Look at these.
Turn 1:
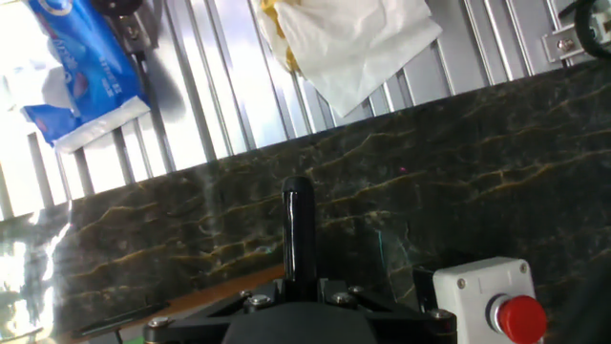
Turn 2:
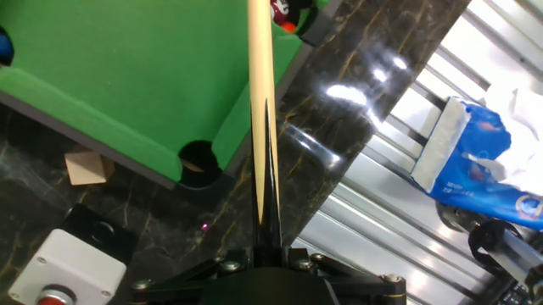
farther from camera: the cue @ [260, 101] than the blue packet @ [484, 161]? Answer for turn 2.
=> no
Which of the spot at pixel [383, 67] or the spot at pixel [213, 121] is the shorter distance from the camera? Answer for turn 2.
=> the spot at pixel [213, 121]
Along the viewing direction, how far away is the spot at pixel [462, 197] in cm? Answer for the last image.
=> 38.1 centimeters
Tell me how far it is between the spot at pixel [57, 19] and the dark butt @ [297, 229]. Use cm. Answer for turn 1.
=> 34.3 centimeters
